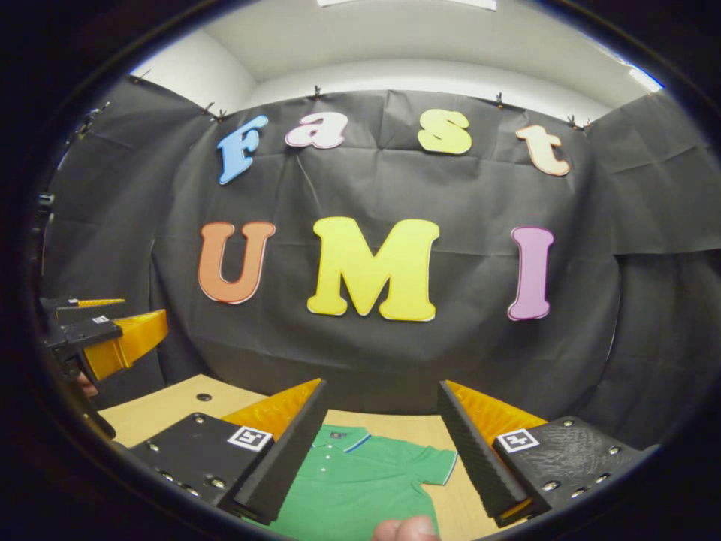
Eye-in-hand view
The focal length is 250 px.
Q: Where along the depth axis is the spot at pixel 233,293, counting from the camera, in centimetres?
A: 71.2 cm.
Q: Farther one, the spot at pixel 389,433 or the spot at pixel 339,370?
A: The spot at pixel 339,370.
Q: Need depth of the spot at pixel 432,347 from the camera. [centimetres]
A: 60.6 cm.
